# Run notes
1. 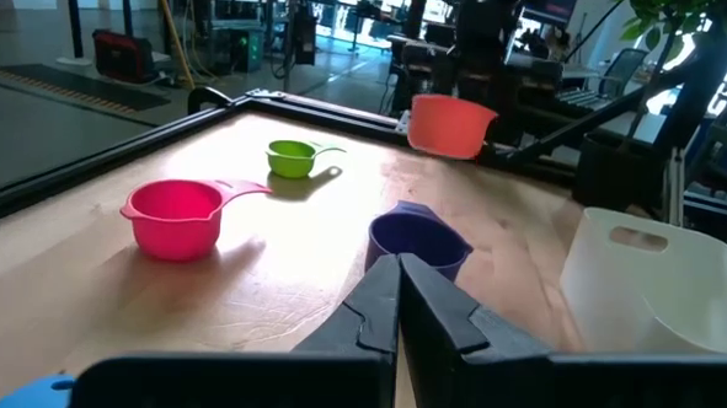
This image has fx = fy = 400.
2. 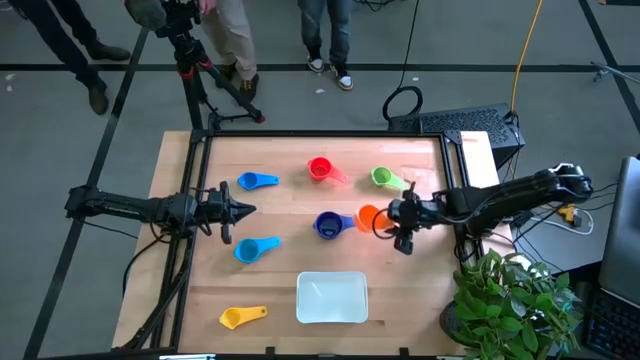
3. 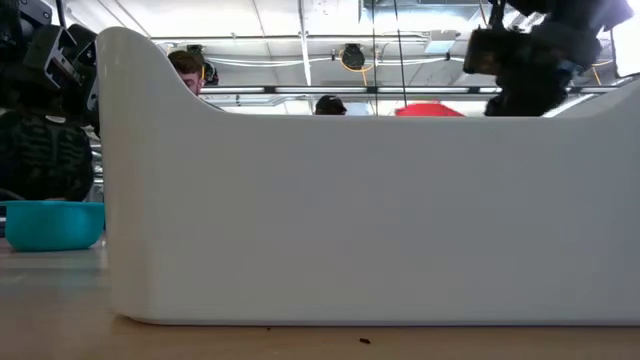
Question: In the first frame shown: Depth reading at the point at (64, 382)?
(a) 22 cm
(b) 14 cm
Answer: (a)

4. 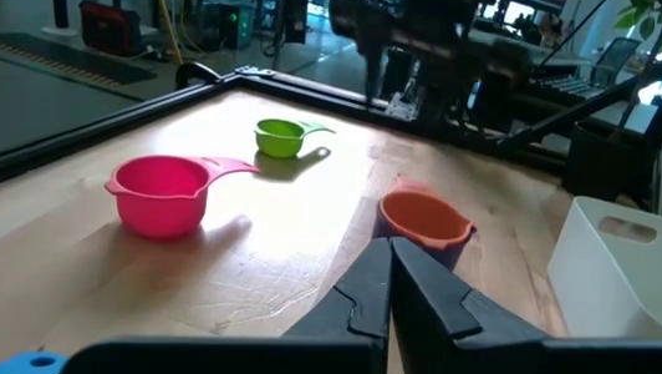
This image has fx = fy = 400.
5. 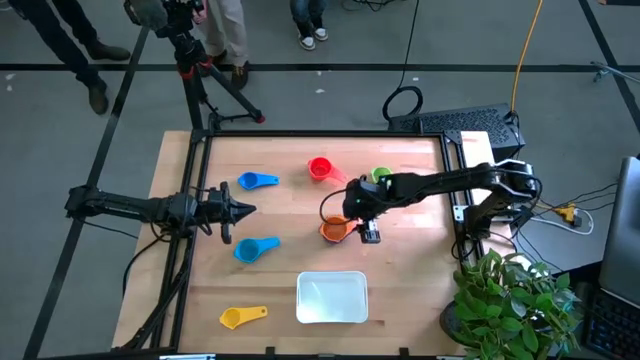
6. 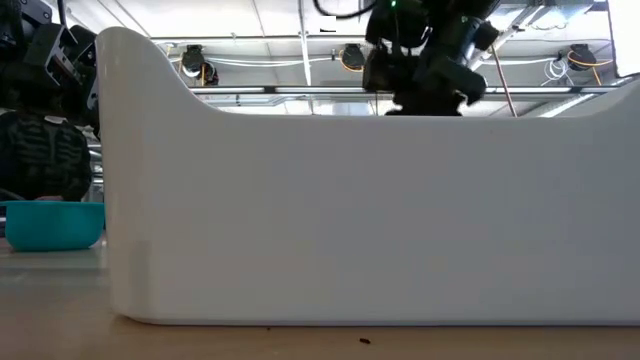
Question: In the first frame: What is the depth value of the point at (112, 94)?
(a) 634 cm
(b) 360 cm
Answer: (b)

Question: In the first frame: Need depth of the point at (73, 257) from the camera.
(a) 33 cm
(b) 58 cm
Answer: (a)

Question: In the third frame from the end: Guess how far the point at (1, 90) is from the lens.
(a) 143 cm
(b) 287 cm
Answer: (b)

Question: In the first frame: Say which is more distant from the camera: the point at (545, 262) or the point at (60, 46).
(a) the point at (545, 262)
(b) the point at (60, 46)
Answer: (b)

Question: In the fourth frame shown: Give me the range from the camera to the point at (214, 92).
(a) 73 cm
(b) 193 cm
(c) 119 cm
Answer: (a)

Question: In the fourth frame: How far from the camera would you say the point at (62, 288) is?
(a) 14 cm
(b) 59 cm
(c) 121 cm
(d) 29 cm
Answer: (d)

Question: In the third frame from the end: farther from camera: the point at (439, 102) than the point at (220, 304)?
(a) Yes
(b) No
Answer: (a)

